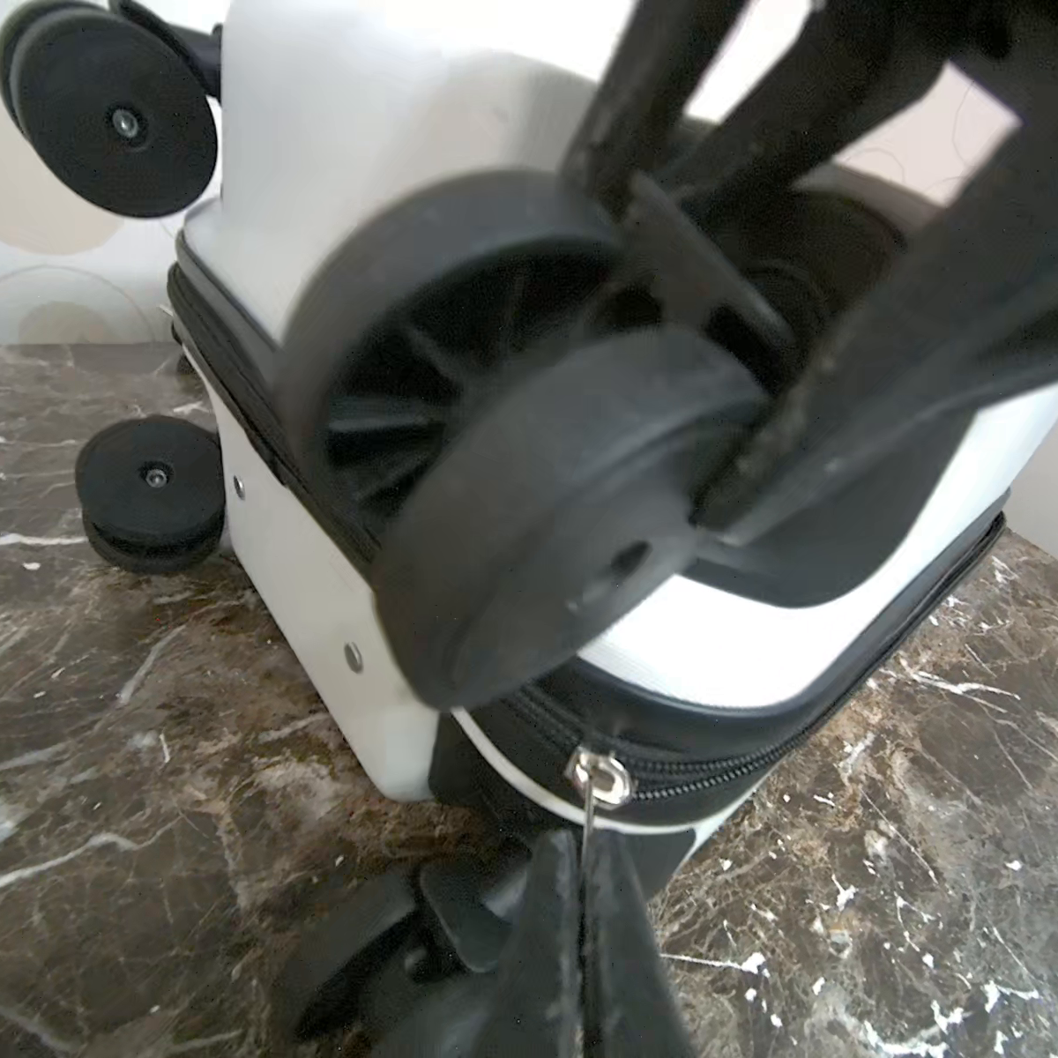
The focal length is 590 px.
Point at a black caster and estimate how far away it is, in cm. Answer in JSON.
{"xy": [151, 468], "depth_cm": 26.9}
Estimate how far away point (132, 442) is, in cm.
27.0
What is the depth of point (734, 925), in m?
0.233
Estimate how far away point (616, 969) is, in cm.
6.6
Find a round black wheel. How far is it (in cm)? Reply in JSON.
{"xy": [109, 100], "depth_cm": 17.4}
